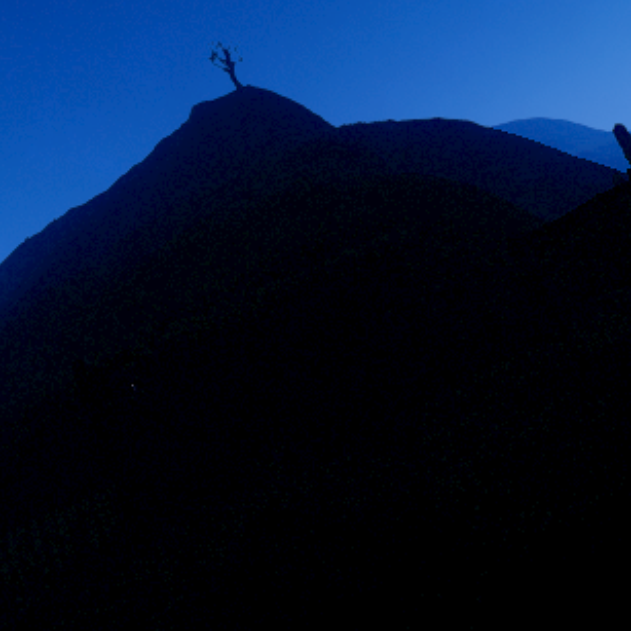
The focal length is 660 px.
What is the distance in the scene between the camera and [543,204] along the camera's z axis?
31010mm

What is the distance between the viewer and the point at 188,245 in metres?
20.2

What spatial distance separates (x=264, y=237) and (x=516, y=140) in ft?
77.8

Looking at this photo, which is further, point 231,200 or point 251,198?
point 231,200

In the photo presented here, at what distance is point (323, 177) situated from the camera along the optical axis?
21.7 m

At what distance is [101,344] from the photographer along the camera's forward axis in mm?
20950

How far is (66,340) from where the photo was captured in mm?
21573

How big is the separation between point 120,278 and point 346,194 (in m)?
8.52

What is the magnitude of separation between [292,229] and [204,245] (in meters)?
2.77

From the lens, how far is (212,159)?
39.1m

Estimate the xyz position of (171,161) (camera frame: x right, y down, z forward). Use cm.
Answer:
(-940, -1006, 4131)

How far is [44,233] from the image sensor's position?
50.6 metres

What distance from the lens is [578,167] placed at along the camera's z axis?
116 feet

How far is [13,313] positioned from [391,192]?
2399 centimetres

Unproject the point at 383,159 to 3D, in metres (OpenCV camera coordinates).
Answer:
(3.17, -7.42, 30.71)

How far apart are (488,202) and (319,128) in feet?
78.7

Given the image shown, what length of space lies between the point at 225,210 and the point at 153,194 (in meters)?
16.5

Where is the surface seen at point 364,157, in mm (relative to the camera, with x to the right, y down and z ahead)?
(2113, -6880, 28035)

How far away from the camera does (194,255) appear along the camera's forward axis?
766 inches
